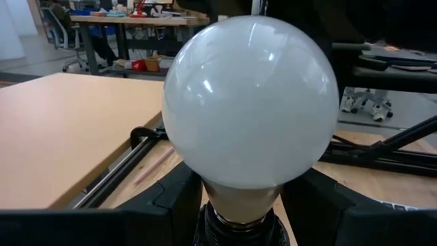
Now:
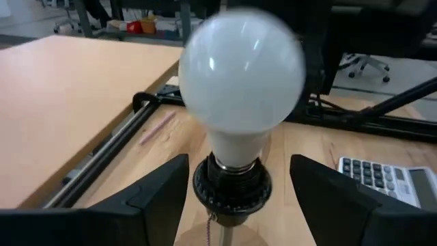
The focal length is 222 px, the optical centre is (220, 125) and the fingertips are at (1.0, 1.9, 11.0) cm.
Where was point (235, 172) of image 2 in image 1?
[241, 230]
